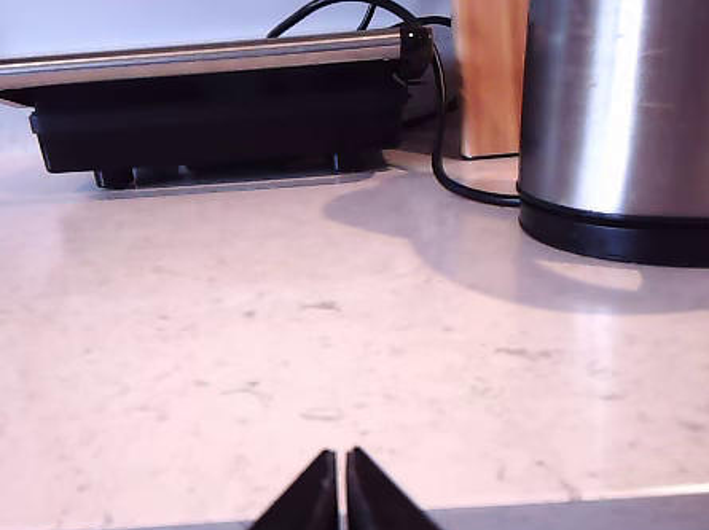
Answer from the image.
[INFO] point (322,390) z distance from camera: 21.4 centimeters.
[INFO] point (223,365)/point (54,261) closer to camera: Point (223,365).
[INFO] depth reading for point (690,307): 25.4 centimeters.
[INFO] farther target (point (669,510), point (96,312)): Point (96,312).
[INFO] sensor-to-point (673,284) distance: 27.4 centimeters.
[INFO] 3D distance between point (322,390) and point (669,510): 9.7 centimeters.
